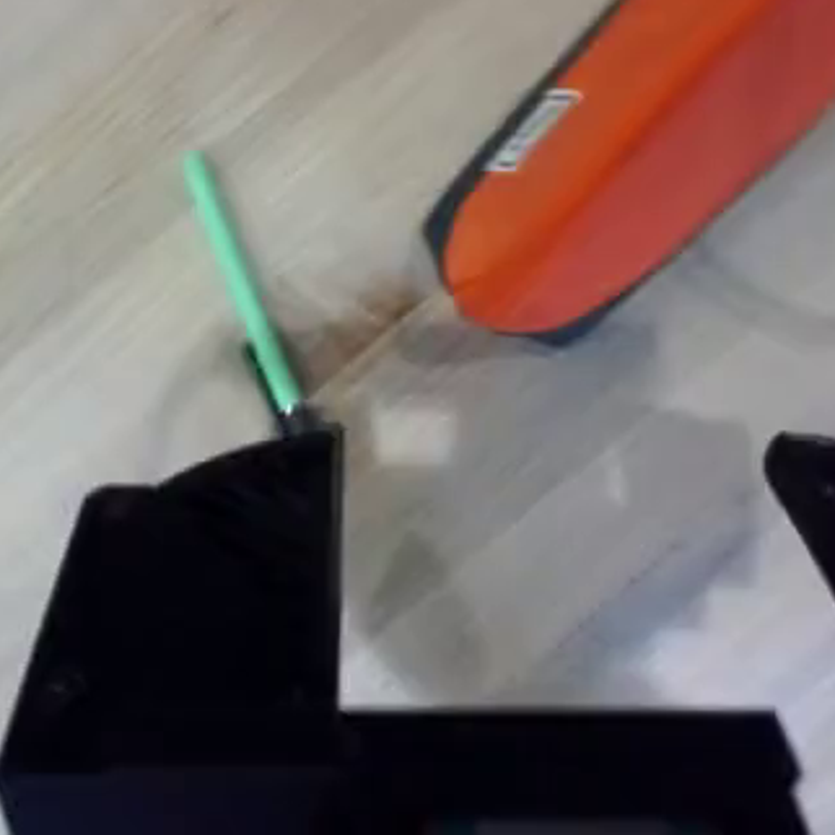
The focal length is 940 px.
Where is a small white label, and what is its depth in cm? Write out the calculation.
Pixel: (561, 97)
Endpoints: (496, 169), (568, 91)
Size in pixels = √((568 - 496)² + (169 - 91)²) = 106 px
Real size ≈ 3.7 cm
Depth = focal length × real size / size in pixels = 940 × 3.7 / 106 = 32.8 cm
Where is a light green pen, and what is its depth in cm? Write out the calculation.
Pixel: (198, 172)
Endpoints: (188, 153), (294, 418)
Size in pixels = √((294 - 188)² + (418 - 153)²) = 285 px
Real size ≈ 11.6 cm
Depth = focal length × real size / size in pixels = 940 × 11.6 / 285 = 38.3 cm
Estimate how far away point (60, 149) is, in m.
0.396
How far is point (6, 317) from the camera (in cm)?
39.4
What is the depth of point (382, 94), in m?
0.388
